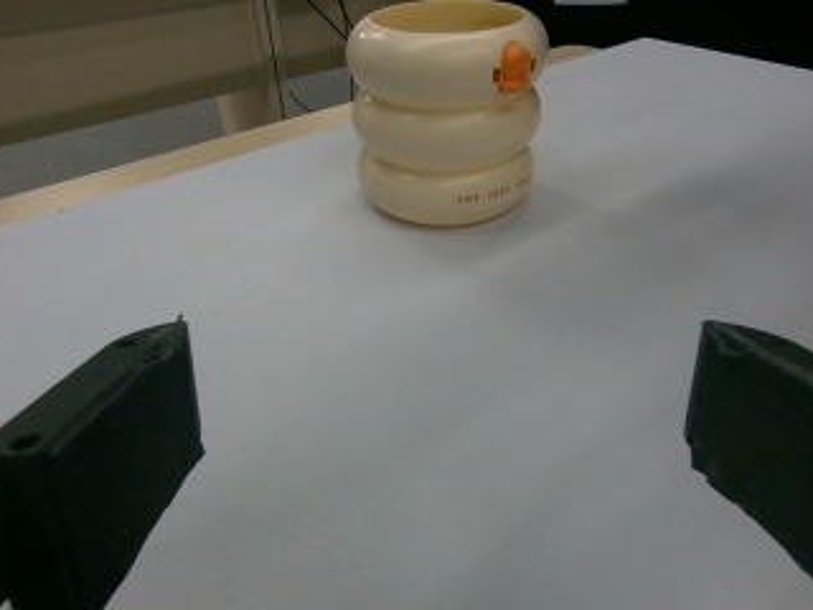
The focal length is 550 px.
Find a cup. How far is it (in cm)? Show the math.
Location: (445, 115)
Endpoints: (351, 113), (539, 113)
Apparent size = 539 - 351 = 188 px
Real size ≈ 9.9 cm
Distance = focal length * real size / apparent size = 550 * 9.9 / 188 = 29.0 cm
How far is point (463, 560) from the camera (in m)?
0.165
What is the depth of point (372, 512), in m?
0.179
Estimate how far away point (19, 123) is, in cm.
140.0
